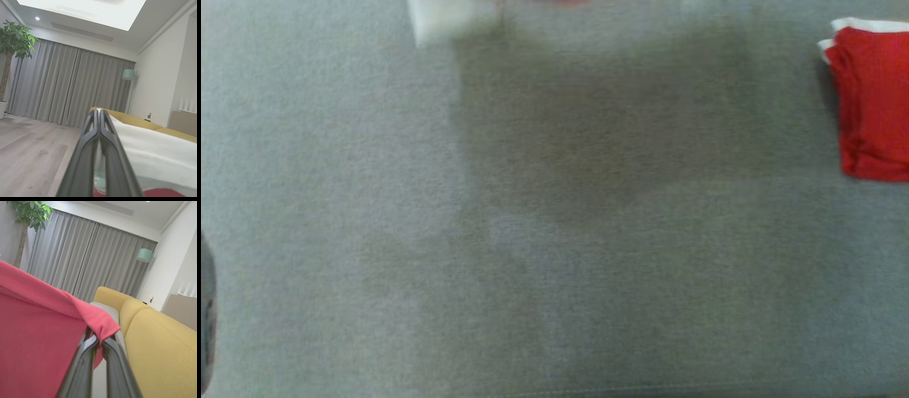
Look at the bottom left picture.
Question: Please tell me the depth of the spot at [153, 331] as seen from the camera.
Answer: Close to 30.7 inches.

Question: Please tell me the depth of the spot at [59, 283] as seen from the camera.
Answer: Close to 143.2 inches.

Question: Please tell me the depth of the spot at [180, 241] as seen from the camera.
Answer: Close to 71.6 inches.

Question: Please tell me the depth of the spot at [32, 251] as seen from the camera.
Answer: Close to 141.9 inches.

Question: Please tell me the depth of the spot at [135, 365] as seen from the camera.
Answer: Close to 30.7 inches.

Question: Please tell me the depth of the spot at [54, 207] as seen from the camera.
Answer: Close to 134.2 inches.

